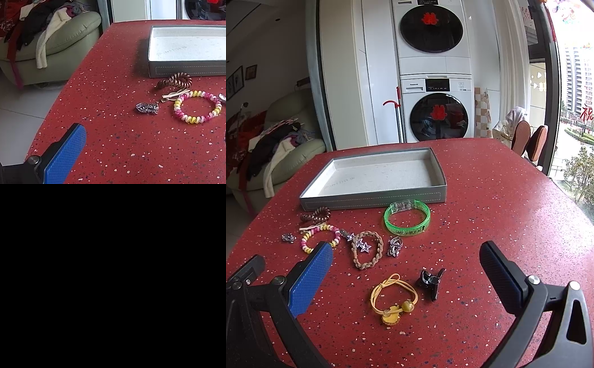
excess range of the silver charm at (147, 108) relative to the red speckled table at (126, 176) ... 6.4 centimetres.
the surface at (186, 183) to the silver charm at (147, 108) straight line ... 12.0 centimetres.
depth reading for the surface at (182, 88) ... 25.9 centimetres.
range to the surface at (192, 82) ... 26.8 centimetres.
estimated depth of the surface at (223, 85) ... 24.3 centimetres.
